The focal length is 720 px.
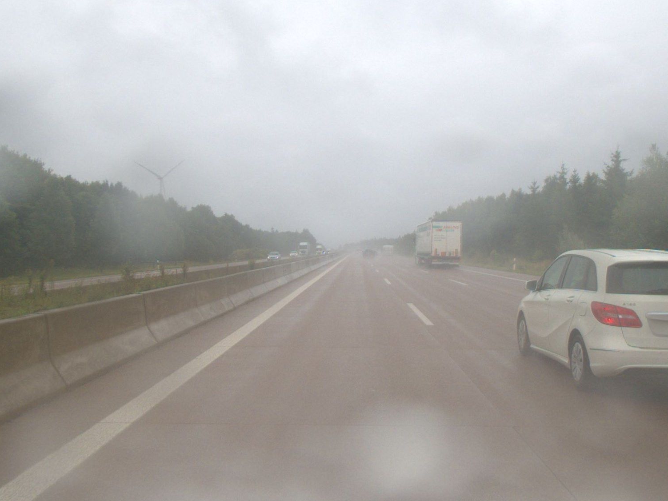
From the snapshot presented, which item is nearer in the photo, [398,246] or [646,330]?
[646,330]

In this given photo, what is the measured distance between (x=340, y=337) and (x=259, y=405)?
528cm

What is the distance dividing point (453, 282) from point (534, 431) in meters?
54.1

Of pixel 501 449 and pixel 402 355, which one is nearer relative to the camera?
pixel 501 449

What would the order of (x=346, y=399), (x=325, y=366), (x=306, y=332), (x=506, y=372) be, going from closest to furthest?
(x=346, y=399) → (x=506, y=372) → (x=325, y=366) → (x=306, y=332)

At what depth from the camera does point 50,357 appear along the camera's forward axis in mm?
7619

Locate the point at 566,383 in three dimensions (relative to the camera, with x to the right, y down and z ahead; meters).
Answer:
(2.66, 1.45, 8.09)

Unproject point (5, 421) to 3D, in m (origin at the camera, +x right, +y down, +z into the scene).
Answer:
(-2.82, 1.40, 6.32)

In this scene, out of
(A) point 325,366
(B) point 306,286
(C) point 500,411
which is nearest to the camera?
(C) point 500,411

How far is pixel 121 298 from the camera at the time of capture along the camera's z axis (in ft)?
34.7

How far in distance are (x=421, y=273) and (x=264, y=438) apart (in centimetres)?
5429

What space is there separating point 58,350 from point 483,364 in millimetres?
5341

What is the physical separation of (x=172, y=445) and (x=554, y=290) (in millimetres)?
4934

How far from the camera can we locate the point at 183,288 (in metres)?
13.8

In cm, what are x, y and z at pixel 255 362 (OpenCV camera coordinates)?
(-105, 142, 966)

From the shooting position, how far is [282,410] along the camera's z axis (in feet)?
22.6

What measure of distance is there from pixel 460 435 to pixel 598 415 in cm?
143

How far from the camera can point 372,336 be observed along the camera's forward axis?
41.5 ft

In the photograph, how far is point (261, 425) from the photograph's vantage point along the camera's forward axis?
20.5 ft

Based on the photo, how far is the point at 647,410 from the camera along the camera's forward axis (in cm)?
609

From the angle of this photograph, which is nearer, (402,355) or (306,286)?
(402,355)

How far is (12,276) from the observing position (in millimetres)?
11187

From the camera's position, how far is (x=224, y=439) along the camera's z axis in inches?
232
